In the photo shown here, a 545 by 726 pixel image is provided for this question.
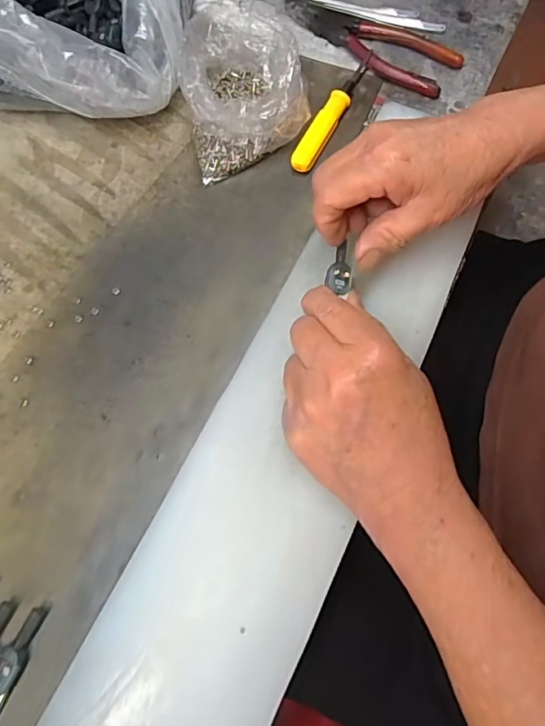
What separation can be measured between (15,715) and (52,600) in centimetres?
4.2

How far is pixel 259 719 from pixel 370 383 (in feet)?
0.511

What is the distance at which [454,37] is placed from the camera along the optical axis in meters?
0.361

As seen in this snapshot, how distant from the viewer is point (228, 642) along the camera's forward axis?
0.953 feet

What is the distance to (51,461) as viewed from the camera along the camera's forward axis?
32.6 cm

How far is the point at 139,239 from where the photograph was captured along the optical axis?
1.142ft

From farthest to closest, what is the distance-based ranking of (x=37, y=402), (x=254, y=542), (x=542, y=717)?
(x=37, y=402), (x=254, y=542), (x=542, y=717)

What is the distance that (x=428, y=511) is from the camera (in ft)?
0.841

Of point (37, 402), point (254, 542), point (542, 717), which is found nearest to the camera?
point (542, 717)

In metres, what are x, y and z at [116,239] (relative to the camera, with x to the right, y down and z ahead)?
(-0.102, -0.086, 0.349)

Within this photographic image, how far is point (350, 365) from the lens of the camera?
0.254 m

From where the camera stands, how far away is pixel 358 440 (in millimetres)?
260

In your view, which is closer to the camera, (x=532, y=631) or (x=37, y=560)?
(x=532, y=631)

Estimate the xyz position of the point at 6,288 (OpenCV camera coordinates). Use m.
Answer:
(-0.166, -0.053, 0.348)

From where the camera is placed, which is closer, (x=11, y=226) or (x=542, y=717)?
(x=542, y=717)

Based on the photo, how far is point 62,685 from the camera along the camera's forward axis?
29.6cm

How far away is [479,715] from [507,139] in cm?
25.9

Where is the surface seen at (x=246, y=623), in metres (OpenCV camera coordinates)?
(-0.010, 0.115, 0.292)

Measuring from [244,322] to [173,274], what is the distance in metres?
0.057

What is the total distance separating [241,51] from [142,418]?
0.840ft

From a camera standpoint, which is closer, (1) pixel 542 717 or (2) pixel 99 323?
(1) pixel 542 717

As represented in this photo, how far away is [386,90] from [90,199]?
0.231 m

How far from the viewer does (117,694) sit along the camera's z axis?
291 millimetres
